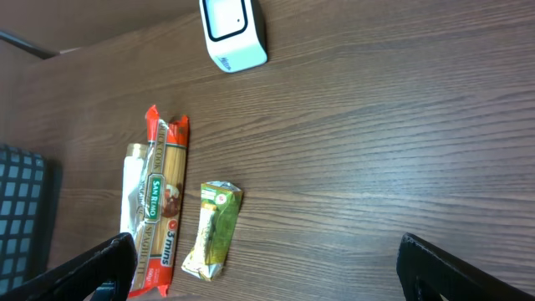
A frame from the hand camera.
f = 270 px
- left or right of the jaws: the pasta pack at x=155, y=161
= left
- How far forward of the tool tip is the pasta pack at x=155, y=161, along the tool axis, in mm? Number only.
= 325
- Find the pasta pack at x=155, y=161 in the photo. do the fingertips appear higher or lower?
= lower
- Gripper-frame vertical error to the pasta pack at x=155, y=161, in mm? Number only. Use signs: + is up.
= -133
